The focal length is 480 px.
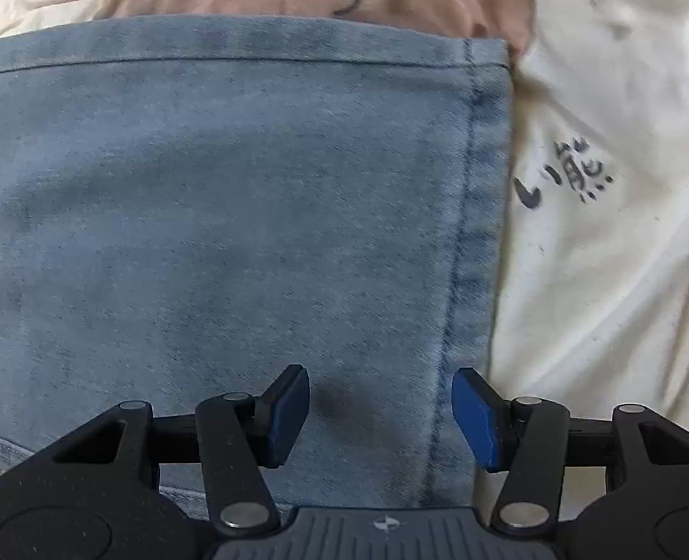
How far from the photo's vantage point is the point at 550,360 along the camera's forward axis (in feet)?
0.541

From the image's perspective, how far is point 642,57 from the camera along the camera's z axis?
0.167 m

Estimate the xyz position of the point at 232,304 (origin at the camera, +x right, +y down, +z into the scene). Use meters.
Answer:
(-0.044, 0.010, 0.182)

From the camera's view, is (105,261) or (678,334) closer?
(678,334)

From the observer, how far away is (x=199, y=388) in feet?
0.592

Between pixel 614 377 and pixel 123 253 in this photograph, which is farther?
pixel 123 253

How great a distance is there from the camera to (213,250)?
184 millimetres

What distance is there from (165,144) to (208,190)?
0.030m

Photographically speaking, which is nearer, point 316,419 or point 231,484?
point 231,484

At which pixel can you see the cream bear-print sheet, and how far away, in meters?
(618,119), 0.167 meters

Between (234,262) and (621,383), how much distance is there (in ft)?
0.511

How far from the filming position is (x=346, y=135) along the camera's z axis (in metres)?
0.180

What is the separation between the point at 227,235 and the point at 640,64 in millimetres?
196

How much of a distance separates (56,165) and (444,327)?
0.192 m

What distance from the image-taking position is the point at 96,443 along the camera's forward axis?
0.079 m

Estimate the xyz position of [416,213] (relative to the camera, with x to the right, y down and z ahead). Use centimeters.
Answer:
(2.7, -2.5, 17.7)

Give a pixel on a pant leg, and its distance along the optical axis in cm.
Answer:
(170, 215), 18.7 cm

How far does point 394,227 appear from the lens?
178 millimetres

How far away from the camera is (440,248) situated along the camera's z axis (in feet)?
0.575
